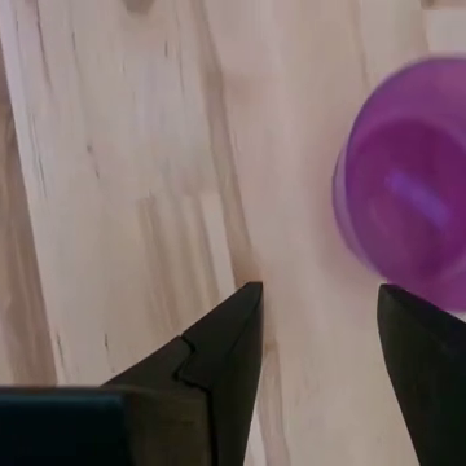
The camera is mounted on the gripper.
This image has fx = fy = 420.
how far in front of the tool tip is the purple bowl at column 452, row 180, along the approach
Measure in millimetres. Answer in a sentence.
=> The forward offset of the purple bowl at column 452, row 180 from the gripper's fingertips along the tool axis is 144 millimetres.
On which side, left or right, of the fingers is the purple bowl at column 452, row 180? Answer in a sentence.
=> To line up with the purple bowl at column 452, row 180, the gripper must shift right.
